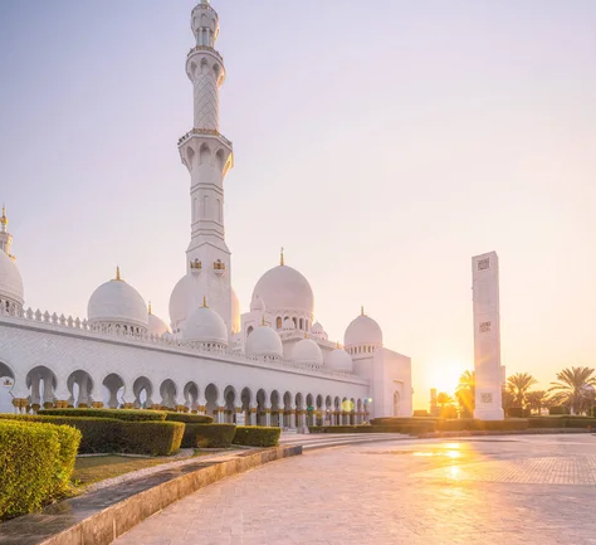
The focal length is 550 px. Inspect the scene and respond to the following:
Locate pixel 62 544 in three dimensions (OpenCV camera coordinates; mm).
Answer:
(-1789, 2062, 4092)

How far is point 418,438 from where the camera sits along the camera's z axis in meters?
27.0

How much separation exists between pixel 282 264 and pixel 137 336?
29.2 metres

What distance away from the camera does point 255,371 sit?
3997cm

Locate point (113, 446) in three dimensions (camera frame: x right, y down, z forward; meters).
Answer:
(-4.45, 4.20, 13.08)

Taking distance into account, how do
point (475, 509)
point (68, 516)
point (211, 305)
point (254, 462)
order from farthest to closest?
point (211, 305), point (254, 462), point (475, 509), point (68, 516)

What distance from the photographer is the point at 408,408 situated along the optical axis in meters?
59.6

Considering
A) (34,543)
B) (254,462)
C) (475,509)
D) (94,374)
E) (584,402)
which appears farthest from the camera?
(584,402)

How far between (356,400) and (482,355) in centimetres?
2028

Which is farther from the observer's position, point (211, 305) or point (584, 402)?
point (584, 402)

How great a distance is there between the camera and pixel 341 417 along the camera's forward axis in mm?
51504

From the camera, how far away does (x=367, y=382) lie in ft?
185

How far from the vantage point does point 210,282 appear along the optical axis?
42181mm

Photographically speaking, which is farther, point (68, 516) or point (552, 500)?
point (552, 500)

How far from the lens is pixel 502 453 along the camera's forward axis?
53.4 ft

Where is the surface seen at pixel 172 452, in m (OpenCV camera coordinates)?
(-3.03, 4.36, 13.14)

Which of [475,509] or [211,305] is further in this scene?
[211,305]

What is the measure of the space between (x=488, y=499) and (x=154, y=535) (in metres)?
4.71

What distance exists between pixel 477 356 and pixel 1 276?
2900 centimetres

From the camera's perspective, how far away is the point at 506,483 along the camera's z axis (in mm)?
9384

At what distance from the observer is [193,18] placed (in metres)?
45.9

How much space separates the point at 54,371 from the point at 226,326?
18.4m

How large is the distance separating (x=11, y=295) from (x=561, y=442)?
2490 cm
